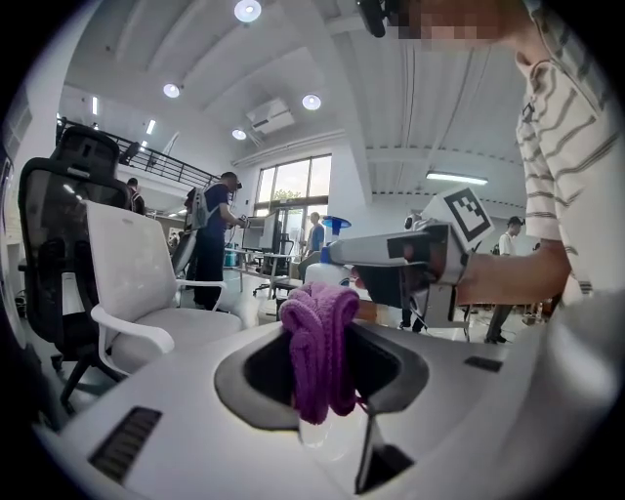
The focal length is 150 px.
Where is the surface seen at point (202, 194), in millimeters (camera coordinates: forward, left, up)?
(1166, 1071, 529)

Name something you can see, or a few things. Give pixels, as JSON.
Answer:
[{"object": "purple cloth", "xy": [321, 360]}]

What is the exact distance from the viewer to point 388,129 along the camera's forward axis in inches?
62.84

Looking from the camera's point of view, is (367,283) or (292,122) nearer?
(367,283)

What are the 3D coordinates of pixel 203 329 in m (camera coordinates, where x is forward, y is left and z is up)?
(0.480, 0.457, -0.329)

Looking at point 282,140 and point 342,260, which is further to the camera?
point 282,140

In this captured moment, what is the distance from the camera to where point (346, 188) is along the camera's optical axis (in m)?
4.225

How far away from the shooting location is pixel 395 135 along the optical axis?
1.675 meters

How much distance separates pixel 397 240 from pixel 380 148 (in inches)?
108.18

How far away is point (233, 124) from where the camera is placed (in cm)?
409.0

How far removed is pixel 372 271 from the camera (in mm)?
174

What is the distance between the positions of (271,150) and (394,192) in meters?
4.452

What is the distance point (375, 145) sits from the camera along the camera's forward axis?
6.512ft

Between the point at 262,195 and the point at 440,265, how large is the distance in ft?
21.624

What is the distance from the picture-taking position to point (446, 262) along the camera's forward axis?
4.28 inches

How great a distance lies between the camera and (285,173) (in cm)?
546.3

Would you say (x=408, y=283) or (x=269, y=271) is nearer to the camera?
(x=408, y=283)

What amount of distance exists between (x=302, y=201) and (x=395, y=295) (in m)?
5.243
